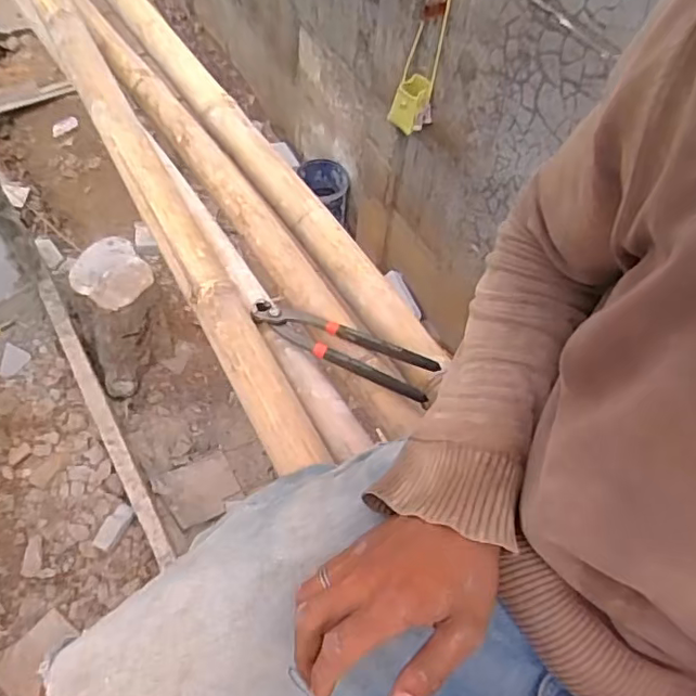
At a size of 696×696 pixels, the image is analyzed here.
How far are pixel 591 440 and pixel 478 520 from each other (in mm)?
93

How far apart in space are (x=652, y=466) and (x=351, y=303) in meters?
0.48

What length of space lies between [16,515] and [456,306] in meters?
2.06

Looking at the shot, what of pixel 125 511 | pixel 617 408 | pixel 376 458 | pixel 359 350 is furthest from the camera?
pixel 125 511

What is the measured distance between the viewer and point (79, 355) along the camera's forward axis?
2.71 meters

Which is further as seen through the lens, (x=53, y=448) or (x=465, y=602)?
(x=53, y=448)

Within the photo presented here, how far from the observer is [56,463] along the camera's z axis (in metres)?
2.58

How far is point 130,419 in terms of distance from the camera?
2.76 meters

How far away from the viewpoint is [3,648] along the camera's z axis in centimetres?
218.9

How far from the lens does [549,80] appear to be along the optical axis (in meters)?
1.84

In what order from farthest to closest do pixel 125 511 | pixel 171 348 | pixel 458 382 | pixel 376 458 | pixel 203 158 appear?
pixel 171 348 → pixel 125 511 → pixel 203 158 → pixel 376 458 → pixel 458 382

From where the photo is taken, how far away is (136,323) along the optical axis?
8.666ft

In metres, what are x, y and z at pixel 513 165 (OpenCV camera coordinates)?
(0.581, -0.642, 2.144)

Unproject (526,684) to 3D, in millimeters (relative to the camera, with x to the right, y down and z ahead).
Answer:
(127, 240, 435)

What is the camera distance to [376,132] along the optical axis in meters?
2.75

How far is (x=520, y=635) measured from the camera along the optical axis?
44.7cm

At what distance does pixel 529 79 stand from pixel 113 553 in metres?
2.27

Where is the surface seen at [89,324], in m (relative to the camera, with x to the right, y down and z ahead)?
(-1.113, -0.100, 2.627)

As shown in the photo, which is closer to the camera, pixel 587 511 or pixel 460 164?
pixel 587 511

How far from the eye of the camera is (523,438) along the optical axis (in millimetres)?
414

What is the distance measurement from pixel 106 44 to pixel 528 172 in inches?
59.95

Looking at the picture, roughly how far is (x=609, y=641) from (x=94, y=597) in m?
2.38

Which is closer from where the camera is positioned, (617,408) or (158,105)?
(617,408)
